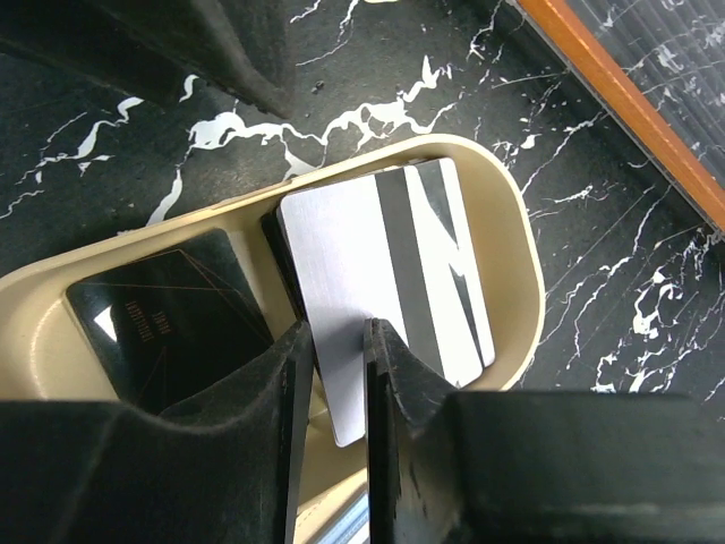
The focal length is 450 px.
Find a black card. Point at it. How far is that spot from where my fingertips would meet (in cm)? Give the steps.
Where the fingertips would meet: at (339, 326), depth ~ 14.9 cm
Black card: at (172, 320), depth ~ 15.6 cm
Ahead = object depth - fingertip depth = 15.6 - 14.9 = 0.7 cm
Right of the fingertips ~ -5.9 cm
Down from the fingertips ~ -0.1 cm
Straight-line distance = sqrt(ahead**2 + right**2 + down**2) = sqrt(0.7**2 + (-5.9)**2 + (-0.1)**2) = 5.9 cm
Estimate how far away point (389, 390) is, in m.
0.08
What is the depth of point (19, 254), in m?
0.14
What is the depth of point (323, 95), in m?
0.18
